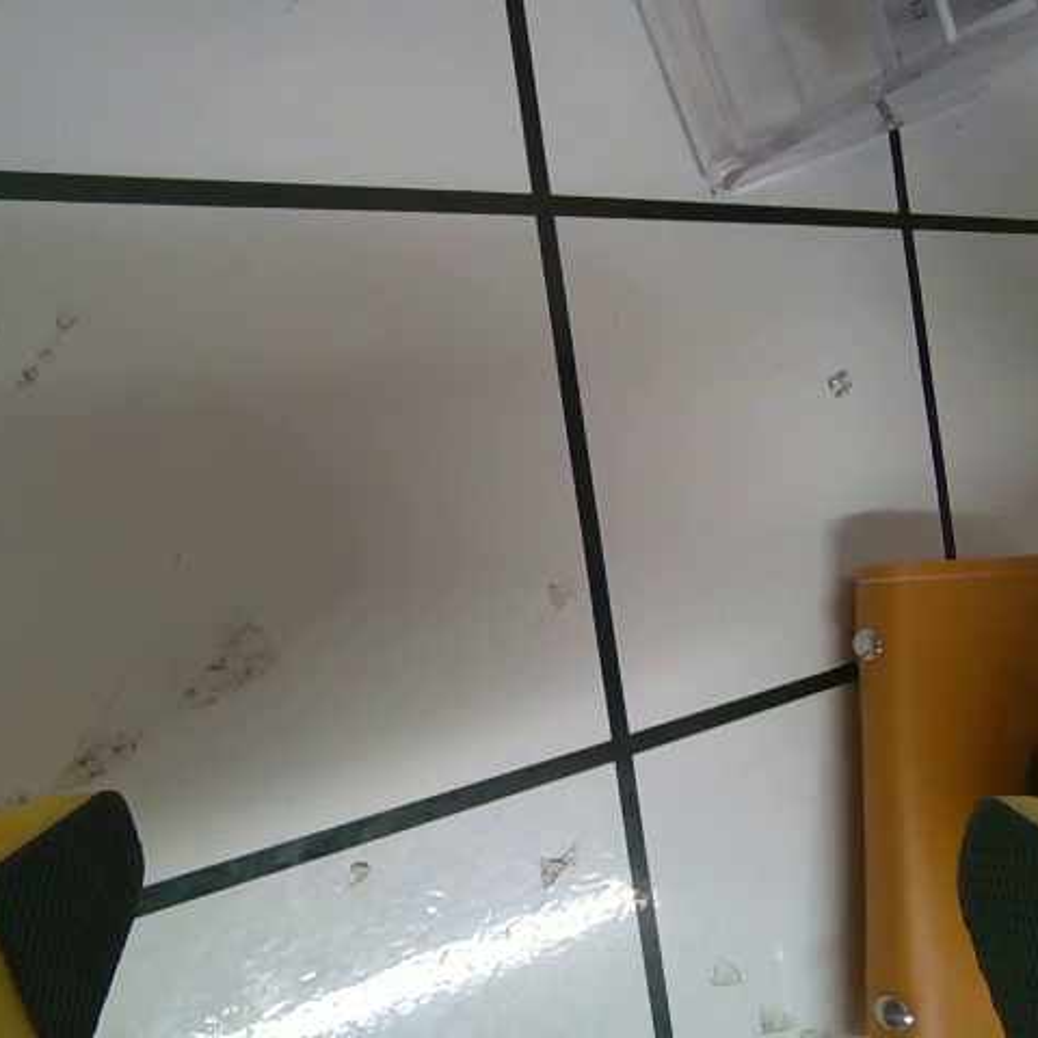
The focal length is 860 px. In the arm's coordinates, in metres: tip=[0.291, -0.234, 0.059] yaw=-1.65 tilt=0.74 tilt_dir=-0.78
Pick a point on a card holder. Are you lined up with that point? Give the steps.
Card holder: pixel (952, 736)
Going straight down, the gripper lands at: (390, 759)
Offset right in the image ≈ 0.115 m
Offset up in the image ≈ -0.004 m
Image right, in the arm's axes = (cos(yaw), sin(yaw)) = (cos(-1.65), sin(-1.65)) = (-0.079, -0.997)
Image up, in the arm's axes = (-sin(yaw), cos(yaw)) = (0.997, -0.079)
Move = offset right × image right + offset up × image up = 0.115 × (-0.079, -0.997) + (-0.004) × (0.997, -0.079) = (-0.013, -0.114) m
Target = tip + move = (0.291, -0.234) + (-0.013, -0.114) = (0.278, -0.348) m
Distance to move = √((-0.013)² + (-0.114)²) = 0.115 m
Lined up (within 0.02 m)? 0.115 ≥ 0.02, so no
